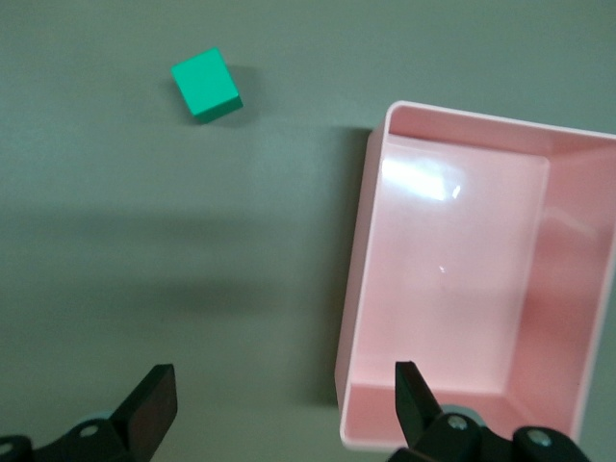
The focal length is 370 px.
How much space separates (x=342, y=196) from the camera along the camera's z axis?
16.56 inches

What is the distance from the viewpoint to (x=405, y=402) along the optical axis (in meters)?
0.131

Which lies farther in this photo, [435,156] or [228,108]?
[435,156]

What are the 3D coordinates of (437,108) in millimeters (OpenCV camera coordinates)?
(109, -106, 318)

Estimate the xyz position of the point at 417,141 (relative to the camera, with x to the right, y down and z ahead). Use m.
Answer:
(0.120, -0.102, 0.418)

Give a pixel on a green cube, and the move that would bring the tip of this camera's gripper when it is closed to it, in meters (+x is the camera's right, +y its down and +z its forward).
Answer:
(204, 86), offset (-0.089, -0.198, 0.186)

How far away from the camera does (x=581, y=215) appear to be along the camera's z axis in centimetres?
38.7

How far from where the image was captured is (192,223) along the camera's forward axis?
16.16 inches

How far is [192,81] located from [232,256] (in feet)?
0.605

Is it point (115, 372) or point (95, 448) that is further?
point (115, 372)

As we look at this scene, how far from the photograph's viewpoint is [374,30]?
15.83 inches

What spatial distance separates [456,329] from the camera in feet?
1.476

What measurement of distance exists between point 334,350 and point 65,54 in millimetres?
432

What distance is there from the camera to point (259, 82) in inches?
15.69

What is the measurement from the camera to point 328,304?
434 millimetres

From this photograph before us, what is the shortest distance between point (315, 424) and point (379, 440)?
11.7 centimetres

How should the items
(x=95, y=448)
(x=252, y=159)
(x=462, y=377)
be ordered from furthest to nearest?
(x=462, y=377), (x=252, y=159), (x=95, y=448)

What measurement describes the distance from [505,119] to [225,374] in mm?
395
